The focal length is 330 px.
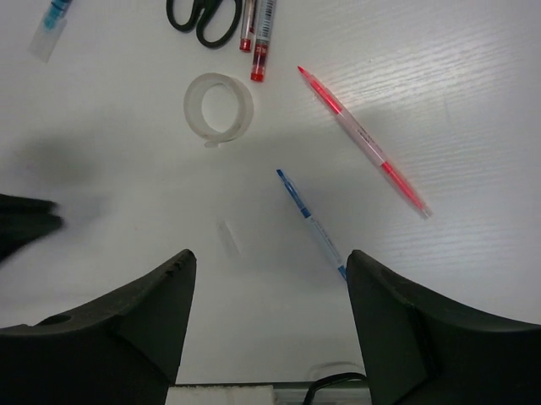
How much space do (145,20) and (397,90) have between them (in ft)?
0.66

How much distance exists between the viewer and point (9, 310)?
396mm

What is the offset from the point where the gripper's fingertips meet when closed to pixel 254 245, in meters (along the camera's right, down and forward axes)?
(-0.015, 0.012, 0.139)

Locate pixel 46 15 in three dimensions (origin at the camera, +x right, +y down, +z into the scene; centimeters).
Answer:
(-19.6, -16.2, 28.2)

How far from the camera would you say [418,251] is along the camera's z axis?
0.827 feet

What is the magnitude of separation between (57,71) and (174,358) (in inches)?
11.61

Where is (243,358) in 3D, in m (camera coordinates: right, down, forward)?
(-0.030, 0.150, 0.322)

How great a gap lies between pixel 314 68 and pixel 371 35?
0.143 feet

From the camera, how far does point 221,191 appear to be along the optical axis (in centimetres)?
28.2

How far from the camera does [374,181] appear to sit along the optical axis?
0.25 m

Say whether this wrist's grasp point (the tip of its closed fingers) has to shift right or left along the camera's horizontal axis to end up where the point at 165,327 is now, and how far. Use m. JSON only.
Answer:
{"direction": "left", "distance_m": 0.033}

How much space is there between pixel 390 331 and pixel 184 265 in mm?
78

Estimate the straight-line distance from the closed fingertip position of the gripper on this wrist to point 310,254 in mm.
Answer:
133

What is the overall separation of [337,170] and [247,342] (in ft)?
0.61

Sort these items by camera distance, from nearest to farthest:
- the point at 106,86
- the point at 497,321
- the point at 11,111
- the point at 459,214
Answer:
the point at 497,321
the point at 459,214
the point at 106,86
the point at 11,111

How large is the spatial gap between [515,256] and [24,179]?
446 millimetres

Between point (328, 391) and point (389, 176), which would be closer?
point (389, 176)

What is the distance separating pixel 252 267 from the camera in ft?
0.96

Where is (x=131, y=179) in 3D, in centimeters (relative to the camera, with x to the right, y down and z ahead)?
(-13.1, -2.3, 30.3)

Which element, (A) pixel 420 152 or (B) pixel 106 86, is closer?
(A) pixel 420 152

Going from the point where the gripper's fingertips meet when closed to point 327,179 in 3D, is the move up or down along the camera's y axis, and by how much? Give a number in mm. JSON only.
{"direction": "up", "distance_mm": 43}

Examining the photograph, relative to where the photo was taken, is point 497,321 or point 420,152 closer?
point 497,321

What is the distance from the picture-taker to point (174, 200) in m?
0.30

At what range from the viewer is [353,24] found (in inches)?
8.83

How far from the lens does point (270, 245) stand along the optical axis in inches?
11.15

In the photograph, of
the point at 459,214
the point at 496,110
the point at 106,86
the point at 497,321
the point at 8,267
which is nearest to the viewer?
the point at 497,321

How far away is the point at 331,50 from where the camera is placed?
0.23 m
